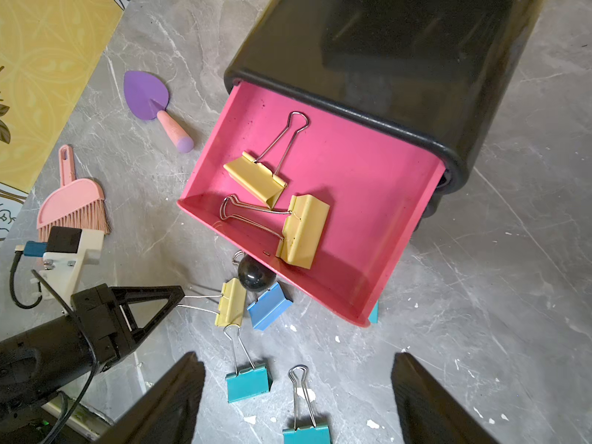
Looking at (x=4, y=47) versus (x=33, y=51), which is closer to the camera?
(x=4, y=47)

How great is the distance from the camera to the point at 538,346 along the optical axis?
0.263 metres

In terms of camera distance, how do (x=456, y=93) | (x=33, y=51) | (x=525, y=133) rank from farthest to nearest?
(x=33, y=51), (x=525, y=133), (x=456, y=93)

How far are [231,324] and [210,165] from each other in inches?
7.20

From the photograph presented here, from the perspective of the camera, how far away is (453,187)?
16.8 cm

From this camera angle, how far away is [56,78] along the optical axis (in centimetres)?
49.0

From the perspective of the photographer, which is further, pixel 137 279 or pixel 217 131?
pixel 137 279

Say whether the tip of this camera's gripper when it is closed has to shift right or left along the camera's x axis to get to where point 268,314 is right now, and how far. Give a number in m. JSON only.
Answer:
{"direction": "left", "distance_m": 0.032}

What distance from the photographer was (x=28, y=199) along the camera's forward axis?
43.2 centimetres

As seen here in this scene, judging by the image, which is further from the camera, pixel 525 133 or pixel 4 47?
pixel 4 47

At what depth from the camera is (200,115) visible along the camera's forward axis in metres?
0.412

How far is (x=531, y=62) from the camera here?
340 mm

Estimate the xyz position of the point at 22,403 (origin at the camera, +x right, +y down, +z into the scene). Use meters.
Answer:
(-0.225, 0.139, 0.201)

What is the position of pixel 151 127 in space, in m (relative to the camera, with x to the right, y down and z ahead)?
(-0.246, -0.149, 0.422)

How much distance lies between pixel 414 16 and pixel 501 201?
9.40 inches

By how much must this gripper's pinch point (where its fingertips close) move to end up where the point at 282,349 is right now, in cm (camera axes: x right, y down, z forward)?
(-1.5, 9.4, 20.8)

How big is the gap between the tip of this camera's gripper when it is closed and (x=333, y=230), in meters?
0.120

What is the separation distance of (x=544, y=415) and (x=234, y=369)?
1.071 feet

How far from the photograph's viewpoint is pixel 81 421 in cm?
31.7

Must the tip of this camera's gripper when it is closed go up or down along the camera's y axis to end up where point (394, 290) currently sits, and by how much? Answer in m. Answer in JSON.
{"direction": "down", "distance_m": 0.025}

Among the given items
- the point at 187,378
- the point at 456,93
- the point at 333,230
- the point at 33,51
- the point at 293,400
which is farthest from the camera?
the point at 33,51

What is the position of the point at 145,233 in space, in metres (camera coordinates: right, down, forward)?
(-0.227, 0.017, 0.374)

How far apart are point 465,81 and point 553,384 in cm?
29.8

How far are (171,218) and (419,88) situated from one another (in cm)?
34.9

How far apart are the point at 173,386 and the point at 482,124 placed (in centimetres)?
20.0

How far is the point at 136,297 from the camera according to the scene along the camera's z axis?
277 mm

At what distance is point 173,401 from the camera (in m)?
0.073
